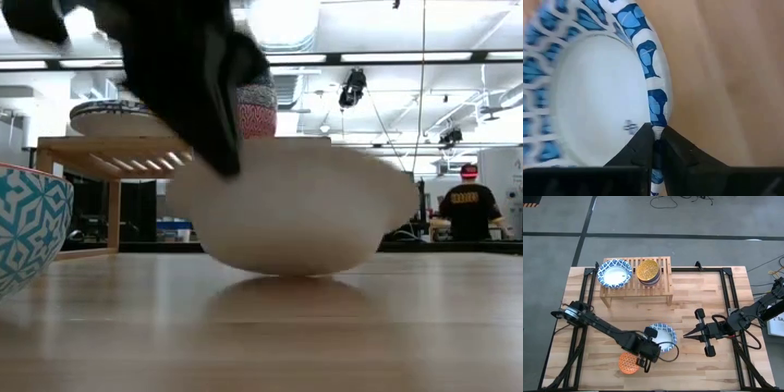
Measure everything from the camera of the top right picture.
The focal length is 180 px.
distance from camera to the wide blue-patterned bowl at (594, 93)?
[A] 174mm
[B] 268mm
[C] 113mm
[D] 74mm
[A]
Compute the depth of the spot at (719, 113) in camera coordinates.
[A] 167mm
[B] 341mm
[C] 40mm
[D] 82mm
[A]
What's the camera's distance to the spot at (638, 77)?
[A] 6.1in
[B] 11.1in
[A]
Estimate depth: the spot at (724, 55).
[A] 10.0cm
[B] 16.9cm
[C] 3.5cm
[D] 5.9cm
[B]
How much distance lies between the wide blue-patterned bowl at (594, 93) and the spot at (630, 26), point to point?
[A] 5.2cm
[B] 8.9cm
[B]
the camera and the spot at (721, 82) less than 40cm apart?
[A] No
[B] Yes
[B]
